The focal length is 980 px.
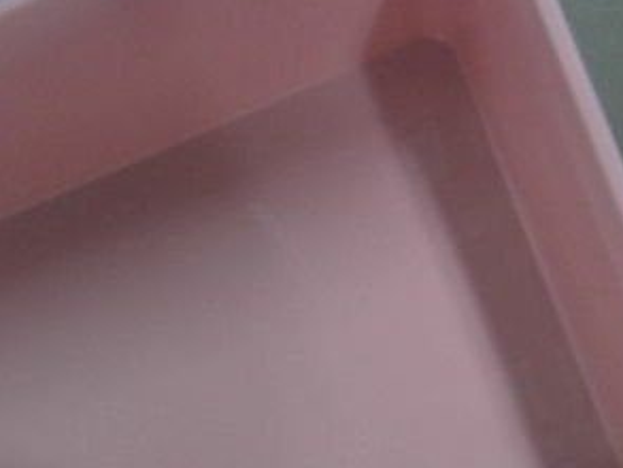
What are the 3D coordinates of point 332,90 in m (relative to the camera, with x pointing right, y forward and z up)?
(0.007, 0.324, 0.046)

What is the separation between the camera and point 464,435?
0.977 feet

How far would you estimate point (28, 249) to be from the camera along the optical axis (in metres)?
0.33

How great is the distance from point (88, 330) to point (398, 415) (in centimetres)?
10.6

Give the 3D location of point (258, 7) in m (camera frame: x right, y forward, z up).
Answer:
(-0.015, 0.272, 0.061)

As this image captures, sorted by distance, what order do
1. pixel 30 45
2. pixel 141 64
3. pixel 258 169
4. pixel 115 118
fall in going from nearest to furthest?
pixel 30 45
pixel 141 64
pixel 115 118
pixel 258 169

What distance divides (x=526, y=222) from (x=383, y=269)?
46mm

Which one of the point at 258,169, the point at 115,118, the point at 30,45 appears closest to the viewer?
the point at 30,45

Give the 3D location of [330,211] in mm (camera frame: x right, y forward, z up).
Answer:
(6, 317, 7)

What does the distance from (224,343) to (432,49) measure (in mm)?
114

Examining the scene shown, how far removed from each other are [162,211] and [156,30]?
77mm

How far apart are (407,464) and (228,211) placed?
0.10 metres

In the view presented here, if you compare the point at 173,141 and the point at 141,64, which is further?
the point at 173,141

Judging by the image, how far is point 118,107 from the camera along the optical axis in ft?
0.96

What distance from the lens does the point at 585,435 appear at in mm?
293

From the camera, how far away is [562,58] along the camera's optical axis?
0.21 meters

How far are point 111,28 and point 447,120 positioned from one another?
0.369 feet

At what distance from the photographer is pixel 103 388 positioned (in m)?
0.32

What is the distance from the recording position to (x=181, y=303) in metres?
0.32

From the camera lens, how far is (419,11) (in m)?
0.30

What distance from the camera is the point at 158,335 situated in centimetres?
31.8

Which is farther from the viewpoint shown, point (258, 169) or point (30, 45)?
point (258, 169)

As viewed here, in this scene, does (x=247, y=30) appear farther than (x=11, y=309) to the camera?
No
